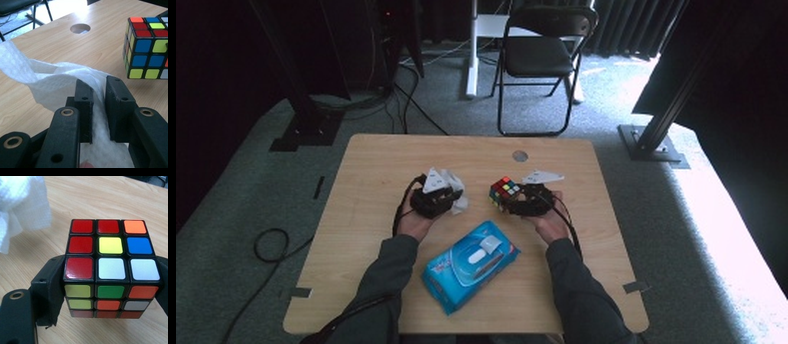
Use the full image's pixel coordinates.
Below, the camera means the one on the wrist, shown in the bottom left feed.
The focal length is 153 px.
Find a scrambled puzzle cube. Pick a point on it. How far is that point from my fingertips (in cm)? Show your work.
Where the fingertips would meet: pixel (105, 268), depth ≈ 11.2 cm
Scrambled puzzle cube: pixel (110, 267), depth ≈ 7.7 cm
Forward = object depth - fingertip depth = 7.7 - 11.2 = -3.5 cm
Right of the fingertips ≈ 0.0 cm
Down from the fingertips ≈ -0.3 cm
Distance = √(forward² + right² + down²) = √((-3.5)² + 0.0² + (-0.3)²) = 3.5 cm
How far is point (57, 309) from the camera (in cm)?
7.5
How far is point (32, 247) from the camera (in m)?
0.24
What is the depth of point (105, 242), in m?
0.09
